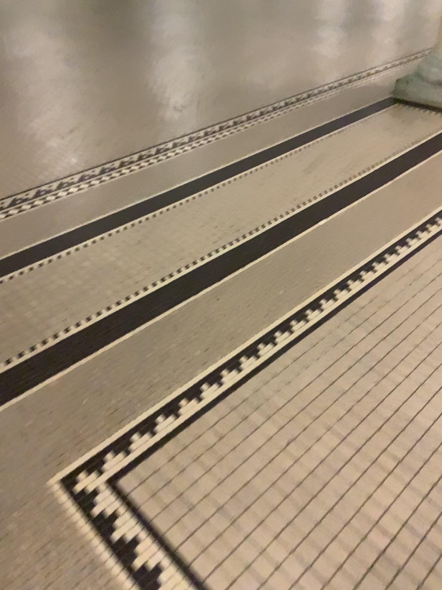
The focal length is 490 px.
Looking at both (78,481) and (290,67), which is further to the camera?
(290,67)

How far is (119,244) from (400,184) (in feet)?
4.64

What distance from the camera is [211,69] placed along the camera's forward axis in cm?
430

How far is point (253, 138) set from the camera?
300 cm

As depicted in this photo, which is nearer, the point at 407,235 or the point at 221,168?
the point at 407,235

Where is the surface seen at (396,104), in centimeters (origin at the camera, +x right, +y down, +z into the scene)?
(125, -131, 347)

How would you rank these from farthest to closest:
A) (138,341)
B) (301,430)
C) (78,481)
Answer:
(138,341) > (301,430) > (78,481)

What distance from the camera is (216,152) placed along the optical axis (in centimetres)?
283

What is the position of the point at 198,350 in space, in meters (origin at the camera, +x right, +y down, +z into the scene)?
(-0.07, 0.19, 1.53)

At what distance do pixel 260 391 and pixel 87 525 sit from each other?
560 millimetres

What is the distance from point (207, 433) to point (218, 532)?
0.86 feet

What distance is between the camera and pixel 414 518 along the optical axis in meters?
1.09

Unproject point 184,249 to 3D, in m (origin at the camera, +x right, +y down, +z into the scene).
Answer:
(-0.15, -0.16, 2.00)

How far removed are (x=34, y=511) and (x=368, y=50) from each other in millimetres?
4571

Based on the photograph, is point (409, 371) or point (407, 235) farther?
point (407, 235)

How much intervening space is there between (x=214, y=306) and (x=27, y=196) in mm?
1310

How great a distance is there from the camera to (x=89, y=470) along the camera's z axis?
121 cm

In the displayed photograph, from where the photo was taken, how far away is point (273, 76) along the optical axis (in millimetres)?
4109

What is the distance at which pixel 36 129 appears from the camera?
3.24 m

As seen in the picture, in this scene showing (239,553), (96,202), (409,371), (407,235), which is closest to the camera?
(239,553)

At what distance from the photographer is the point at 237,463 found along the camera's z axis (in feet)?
3.97

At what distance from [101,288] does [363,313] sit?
938 mm

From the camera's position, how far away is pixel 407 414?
4.31ft
